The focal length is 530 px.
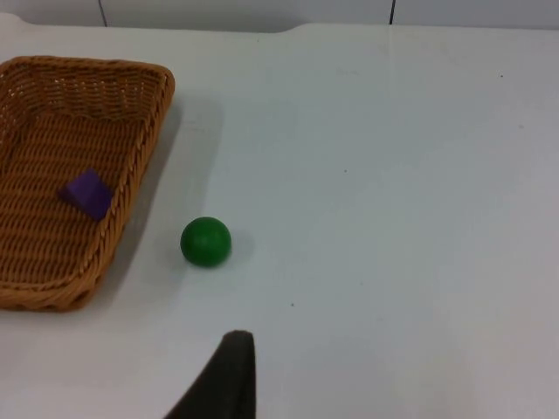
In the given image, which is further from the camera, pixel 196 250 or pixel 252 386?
pixel 196 250

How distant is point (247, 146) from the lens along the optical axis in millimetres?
576

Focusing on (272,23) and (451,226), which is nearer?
(451,226)

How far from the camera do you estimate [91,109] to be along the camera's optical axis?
597 mm

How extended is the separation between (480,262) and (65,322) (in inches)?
13.90

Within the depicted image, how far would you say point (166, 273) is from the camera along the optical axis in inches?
18.26

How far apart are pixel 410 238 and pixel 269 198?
0.14 meters

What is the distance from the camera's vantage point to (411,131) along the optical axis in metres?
0.59

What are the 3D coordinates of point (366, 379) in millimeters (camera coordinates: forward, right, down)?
(397, 65, 115)

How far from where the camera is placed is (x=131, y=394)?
1.285 ft

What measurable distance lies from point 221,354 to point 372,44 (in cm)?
67.8

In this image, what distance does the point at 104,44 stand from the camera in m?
0.72

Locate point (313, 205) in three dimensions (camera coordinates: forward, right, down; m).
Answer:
(0.516, 0.034, -0.019)

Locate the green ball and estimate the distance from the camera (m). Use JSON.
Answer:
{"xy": [207, 241], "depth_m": 0.444}

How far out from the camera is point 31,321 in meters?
0.43

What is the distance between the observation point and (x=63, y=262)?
0.47m

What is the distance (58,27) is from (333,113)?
16.64 inches

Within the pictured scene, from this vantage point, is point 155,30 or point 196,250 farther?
point 155,30
